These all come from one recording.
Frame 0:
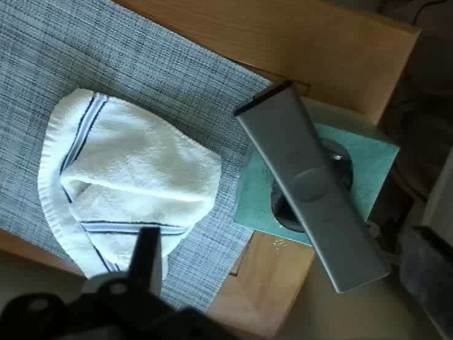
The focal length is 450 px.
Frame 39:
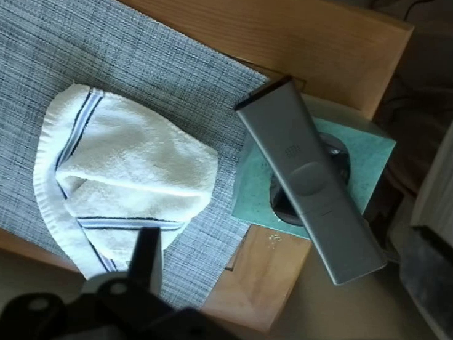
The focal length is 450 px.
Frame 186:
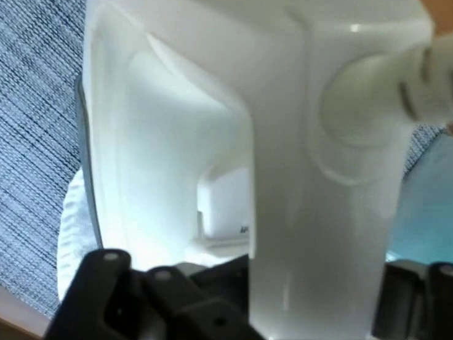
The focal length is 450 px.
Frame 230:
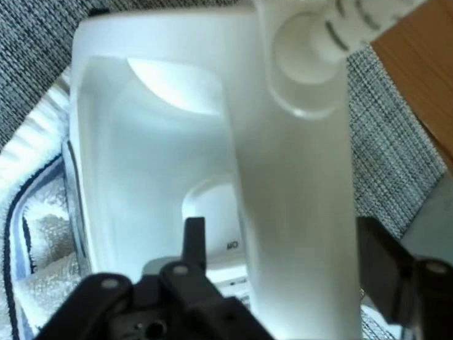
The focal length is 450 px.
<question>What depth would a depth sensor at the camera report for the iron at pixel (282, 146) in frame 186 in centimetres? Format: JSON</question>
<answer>{"result_cm": 10.4}</answer>
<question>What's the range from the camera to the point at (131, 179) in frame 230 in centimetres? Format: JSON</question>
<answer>{"result_cm": 20.9}</answer>
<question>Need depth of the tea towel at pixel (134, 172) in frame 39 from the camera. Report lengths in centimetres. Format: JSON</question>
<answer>{"result_cm": 53.2}</answer>
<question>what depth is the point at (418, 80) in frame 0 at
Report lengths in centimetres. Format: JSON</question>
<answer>{"result_cm": 105.7}</answer>
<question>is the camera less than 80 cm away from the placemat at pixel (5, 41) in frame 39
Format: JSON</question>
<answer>{"result": true}</answer>
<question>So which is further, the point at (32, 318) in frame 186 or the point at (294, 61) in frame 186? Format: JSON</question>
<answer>{"result": "point at (32, 318) in frame 186"}</answer>
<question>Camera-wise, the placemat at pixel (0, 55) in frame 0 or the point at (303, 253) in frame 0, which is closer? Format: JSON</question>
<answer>{"result": "placemat at pixel (0, 55) in frame 0"}</answer>
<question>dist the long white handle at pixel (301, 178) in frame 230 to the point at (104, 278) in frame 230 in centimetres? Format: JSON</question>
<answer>{"result_cm": 5.8}</answer>
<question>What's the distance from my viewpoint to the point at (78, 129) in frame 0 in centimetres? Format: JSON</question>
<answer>{"result_cm": 52.9}</answer>
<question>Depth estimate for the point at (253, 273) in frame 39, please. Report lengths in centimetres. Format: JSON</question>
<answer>{"result_cm": 63.5}</answer>
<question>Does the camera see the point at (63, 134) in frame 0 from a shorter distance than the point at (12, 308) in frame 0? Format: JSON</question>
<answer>{"result": false}</answer>
